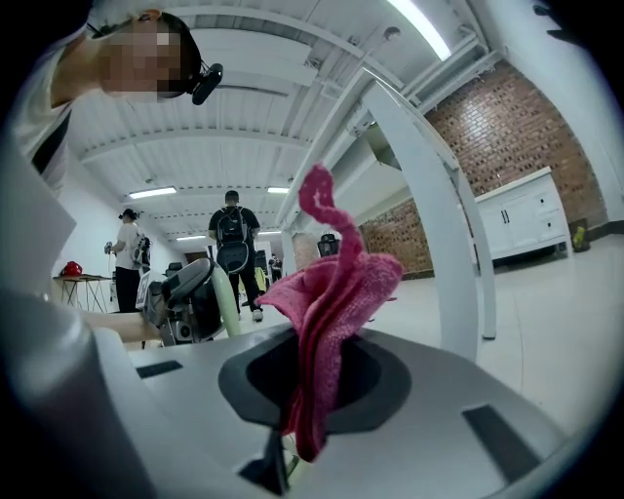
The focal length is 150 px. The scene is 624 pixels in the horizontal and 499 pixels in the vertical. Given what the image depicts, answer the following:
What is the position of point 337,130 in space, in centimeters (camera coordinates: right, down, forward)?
(5.3, -29.4, 30.2)

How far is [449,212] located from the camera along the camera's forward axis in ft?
0.471

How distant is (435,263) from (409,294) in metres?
1.507

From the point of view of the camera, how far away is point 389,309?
3.564 ft

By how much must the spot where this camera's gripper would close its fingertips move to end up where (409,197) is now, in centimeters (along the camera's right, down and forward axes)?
(48.1, -31.9, 54.9)

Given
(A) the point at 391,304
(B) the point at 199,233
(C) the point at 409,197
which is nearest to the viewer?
(C) the point at 409,197

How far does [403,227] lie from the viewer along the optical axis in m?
2.260

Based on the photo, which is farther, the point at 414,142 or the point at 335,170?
the point at 335,170

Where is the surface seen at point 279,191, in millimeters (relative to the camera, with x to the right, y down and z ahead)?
(-872, -1376, 3298)

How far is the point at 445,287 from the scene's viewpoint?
155 mm

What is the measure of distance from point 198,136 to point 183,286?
285.4 centimetres

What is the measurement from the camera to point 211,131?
5.535ft

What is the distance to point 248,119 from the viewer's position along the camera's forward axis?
1756mm

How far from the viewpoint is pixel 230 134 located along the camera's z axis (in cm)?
183.0

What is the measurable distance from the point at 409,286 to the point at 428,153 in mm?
2079

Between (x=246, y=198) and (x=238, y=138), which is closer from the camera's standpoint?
(x=238, y=138)

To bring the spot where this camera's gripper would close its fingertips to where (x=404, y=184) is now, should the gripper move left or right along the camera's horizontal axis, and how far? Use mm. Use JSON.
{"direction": "right", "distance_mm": 422}

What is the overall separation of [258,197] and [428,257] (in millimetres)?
4366

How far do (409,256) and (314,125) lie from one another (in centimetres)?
279.9

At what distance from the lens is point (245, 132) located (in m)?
1.943

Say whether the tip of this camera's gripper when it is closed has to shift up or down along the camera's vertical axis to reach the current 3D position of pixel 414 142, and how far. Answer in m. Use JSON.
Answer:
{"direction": "up", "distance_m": 0.211}

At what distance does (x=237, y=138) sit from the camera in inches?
75.05

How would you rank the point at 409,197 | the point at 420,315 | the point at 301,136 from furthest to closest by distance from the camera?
1. the point at 301,136
2. the point at 420,315
3. the point at 409,197

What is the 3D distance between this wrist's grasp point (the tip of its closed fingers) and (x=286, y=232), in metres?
0.747

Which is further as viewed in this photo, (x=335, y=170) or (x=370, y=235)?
(x=370, y=235)

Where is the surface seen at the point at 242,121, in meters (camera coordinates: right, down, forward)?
(-1.181, -2.052, 1.760)

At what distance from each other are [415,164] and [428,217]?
0.082 m
